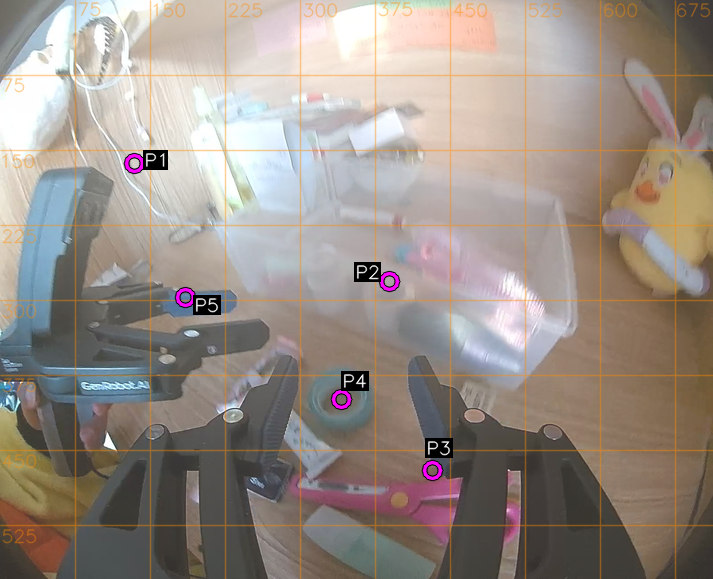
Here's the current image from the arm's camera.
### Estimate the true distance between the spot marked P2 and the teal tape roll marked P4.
roughly 83 millimeters

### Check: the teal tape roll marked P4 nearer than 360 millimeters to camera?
yes

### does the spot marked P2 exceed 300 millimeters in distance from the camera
no

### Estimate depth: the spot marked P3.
roughly 128 millimeters

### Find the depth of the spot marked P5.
roughly 173 millimeters

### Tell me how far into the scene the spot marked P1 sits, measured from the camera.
roughly 290 millimeters

